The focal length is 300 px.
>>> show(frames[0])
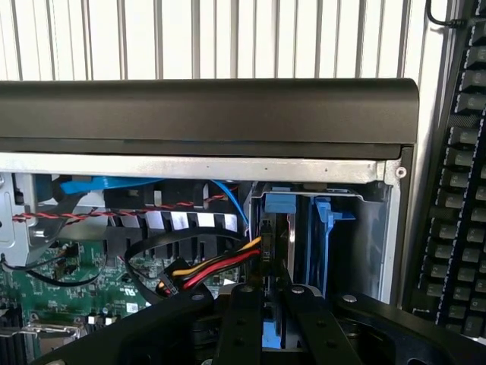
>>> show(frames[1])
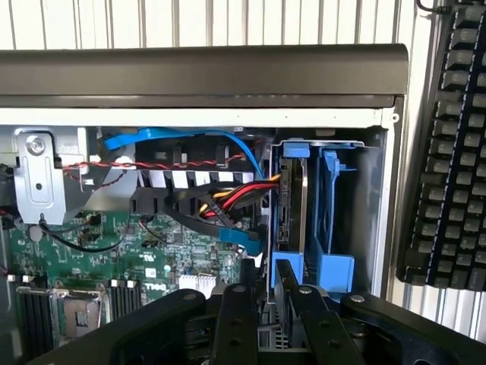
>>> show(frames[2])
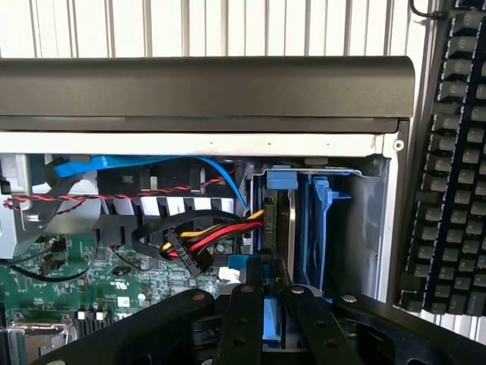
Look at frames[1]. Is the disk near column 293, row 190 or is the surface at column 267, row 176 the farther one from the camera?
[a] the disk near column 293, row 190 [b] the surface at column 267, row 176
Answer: [b]
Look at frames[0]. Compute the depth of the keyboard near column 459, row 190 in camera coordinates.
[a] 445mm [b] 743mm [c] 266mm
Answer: [c]
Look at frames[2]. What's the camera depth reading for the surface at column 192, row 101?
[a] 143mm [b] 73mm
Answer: [a]
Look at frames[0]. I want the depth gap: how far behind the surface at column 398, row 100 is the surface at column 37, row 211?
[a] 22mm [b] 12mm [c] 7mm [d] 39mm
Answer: [d]
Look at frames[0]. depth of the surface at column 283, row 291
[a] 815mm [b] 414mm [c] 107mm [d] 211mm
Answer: [c]
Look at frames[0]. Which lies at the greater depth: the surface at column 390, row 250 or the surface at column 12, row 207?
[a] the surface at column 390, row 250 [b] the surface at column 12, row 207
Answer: [b]
